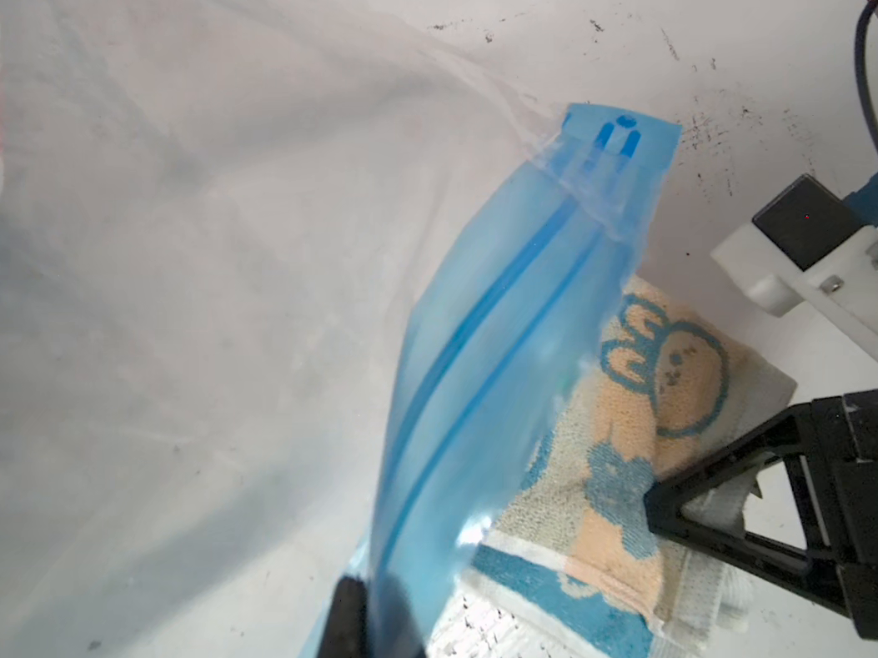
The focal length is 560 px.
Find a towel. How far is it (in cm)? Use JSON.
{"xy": [577, 568], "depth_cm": 23.3}
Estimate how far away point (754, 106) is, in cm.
35.7
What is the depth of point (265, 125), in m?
0.250
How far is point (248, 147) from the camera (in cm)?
24.5
